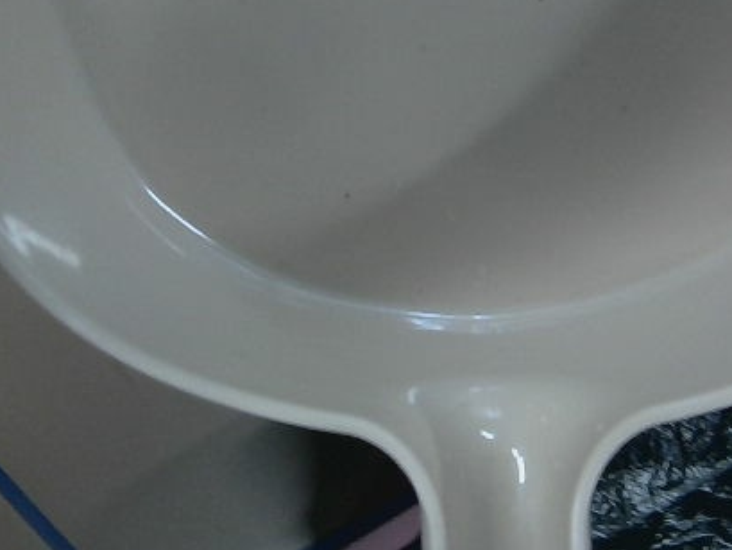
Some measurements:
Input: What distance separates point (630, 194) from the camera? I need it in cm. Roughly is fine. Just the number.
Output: 22
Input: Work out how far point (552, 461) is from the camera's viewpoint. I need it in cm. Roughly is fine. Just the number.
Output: 16
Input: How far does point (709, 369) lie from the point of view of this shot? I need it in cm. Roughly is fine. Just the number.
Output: 17
